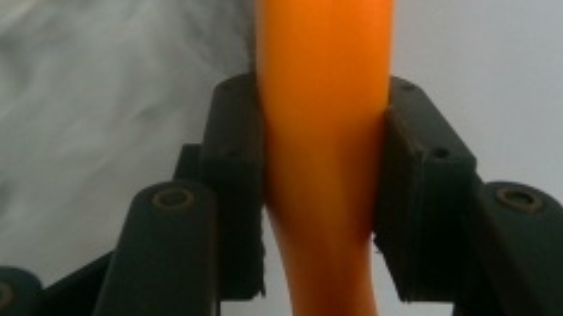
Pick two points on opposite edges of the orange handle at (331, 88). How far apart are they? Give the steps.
Actual size ~ 2.2 cm
Edges: (259, 88), (386, 88)
Size in pixels = 386 - 259 = 127 px
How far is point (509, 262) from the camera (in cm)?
6.0
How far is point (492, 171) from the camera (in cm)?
17.3
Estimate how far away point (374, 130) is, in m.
0.090
